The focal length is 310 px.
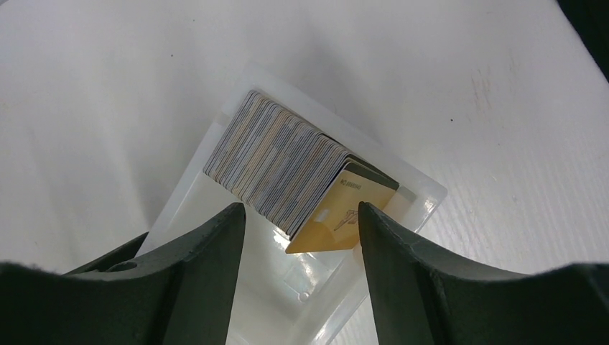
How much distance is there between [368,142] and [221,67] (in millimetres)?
132

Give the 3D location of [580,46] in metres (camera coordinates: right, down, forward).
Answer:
(0.174, -0.080, 0.193)

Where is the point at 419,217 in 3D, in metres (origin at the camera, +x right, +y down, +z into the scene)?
(0.084, 0.031, 0.223)

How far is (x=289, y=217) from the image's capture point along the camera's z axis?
6.40 inches

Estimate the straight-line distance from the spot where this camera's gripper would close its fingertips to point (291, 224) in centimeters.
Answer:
1.7

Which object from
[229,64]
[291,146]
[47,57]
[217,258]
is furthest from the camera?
[47,57]

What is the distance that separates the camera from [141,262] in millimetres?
79

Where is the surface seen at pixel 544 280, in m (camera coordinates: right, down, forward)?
(0.030, 0.014, 0.039)

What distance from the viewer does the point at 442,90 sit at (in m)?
0.21

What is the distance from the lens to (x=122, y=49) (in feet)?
0.88

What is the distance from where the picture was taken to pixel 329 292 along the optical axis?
0.795 feet

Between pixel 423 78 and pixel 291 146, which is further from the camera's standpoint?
pixel 423 78

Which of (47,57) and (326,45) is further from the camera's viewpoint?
(47,57)

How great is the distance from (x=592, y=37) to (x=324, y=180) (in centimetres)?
19.1

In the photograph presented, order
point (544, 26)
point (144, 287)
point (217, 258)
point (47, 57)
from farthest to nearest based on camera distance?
point (47, 57)
point (544, 26)
point (217, 258)
point (144, 287)

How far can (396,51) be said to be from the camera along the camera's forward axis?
219 millimetres

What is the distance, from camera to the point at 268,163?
0.533ft

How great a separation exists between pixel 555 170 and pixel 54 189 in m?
0.42

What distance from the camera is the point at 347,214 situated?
185 mm

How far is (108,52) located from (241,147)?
0.654 ft

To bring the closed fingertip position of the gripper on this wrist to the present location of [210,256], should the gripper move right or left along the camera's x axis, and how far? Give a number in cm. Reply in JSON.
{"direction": "left", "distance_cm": 2.7}

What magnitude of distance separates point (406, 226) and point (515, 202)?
0.240 ft

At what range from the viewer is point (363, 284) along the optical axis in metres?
0.24

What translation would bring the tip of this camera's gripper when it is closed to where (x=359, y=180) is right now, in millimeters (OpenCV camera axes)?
(32, -13, 20)

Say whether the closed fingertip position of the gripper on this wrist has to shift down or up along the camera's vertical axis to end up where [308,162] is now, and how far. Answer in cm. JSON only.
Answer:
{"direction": "up", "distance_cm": 2.3}

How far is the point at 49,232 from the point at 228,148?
0.854 feet
